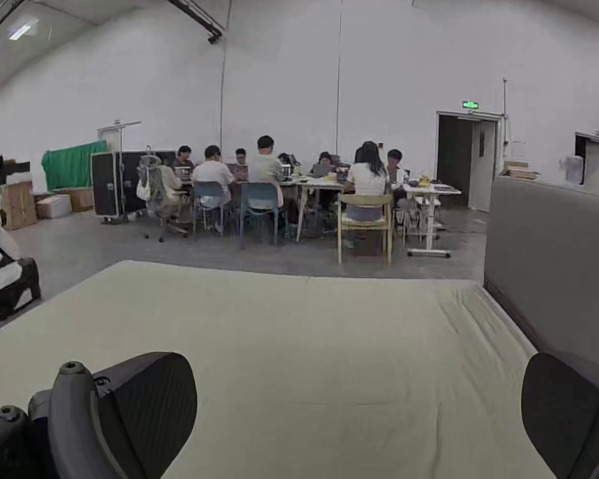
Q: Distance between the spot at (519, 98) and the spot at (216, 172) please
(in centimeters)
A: Best guess: 625 centimeters.
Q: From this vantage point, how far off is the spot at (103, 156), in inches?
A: 179 inches, roughly.
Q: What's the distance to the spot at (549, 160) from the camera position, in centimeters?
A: Around 481 centimeters.
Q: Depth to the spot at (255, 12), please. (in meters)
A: Around 5.24 meters.
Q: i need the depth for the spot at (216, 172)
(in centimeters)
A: I'd estimate 354 centimeters.
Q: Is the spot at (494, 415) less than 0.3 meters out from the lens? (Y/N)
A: N
